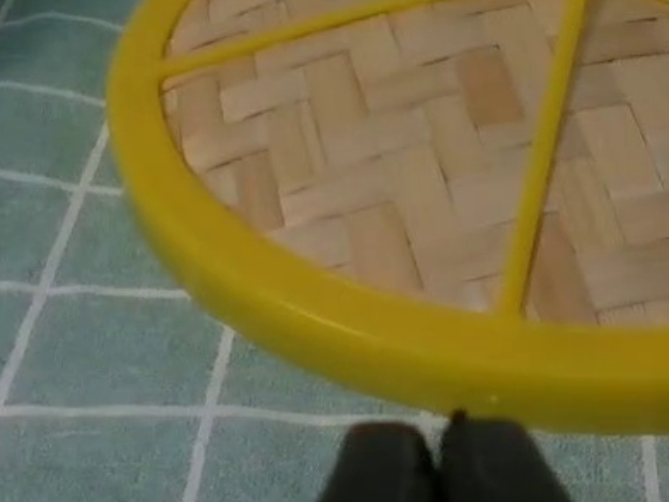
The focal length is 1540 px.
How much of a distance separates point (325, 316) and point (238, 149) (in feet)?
0.209

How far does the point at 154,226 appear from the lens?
0.375 m

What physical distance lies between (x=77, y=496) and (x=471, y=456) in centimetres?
23.2

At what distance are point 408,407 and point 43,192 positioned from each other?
124mm

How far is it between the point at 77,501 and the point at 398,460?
22.9cm

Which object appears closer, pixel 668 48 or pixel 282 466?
pixel 282 466

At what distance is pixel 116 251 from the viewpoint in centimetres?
38.7

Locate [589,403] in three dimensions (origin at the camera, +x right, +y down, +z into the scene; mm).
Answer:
(54, 32, 327)

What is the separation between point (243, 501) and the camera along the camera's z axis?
324mm

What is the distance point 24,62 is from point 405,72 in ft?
0.416

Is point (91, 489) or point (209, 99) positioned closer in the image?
point (91, 489)

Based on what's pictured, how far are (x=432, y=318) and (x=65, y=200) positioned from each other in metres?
0.117

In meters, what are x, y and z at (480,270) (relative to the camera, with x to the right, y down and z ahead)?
(0.032, 0.004, 0.344)

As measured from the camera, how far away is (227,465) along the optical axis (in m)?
0.331

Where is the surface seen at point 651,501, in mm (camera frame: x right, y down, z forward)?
(64, 51, 317)

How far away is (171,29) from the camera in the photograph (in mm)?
439

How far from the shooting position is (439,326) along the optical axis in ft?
1.100

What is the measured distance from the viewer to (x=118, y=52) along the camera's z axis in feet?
1.428

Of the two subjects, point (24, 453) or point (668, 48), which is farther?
point (668, 48)

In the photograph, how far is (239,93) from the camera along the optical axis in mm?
403

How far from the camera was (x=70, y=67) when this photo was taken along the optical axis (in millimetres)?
450
